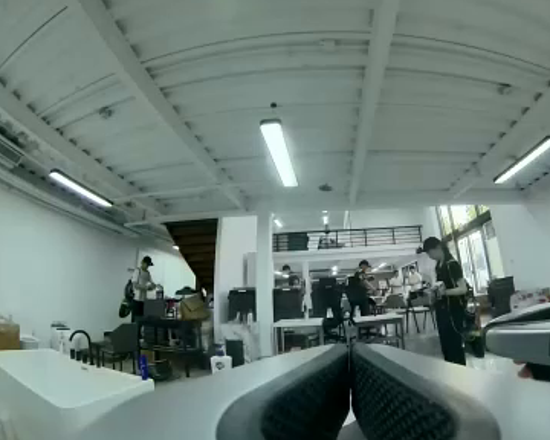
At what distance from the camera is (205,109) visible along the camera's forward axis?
2430 mm

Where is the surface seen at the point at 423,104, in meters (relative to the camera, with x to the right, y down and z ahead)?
(1.500, -1.282, 1.969)

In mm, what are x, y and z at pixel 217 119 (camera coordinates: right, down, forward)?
(-675, -1106, 2583)

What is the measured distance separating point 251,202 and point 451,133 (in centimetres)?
358.8

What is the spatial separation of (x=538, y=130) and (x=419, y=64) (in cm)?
224.4

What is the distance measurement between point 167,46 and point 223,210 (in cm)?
320.3

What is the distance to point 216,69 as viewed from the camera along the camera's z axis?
76.50 inches

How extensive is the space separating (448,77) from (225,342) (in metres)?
4.45

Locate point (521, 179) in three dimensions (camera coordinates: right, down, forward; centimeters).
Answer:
(490.2, -94.1, 293.9)

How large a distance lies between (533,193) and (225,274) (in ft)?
22.77

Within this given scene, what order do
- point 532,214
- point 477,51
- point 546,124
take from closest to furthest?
point 477,51
point 546,124
point 532,214

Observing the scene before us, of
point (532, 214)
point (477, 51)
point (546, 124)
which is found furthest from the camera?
point (532, 214)

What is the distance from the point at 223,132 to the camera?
2.79 metres

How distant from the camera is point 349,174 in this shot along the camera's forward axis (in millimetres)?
3580

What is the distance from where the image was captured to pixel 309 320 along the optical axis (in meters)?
3.68

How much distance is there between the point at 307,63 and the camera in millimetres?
1803

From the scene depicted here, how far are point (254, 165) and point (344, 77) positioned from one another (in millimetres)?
1909

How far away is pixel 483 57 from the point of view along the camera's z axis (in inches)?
48.96

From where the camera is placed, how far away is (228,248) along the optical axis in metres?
4.97

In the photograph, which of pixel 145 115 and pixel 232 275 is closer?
pixel 145 115

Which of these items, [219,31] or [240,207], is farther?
[240,207]

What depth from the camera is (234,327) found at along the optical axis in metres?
3.45

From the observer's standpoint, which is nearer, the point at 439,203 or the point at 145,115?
the point at 145,115
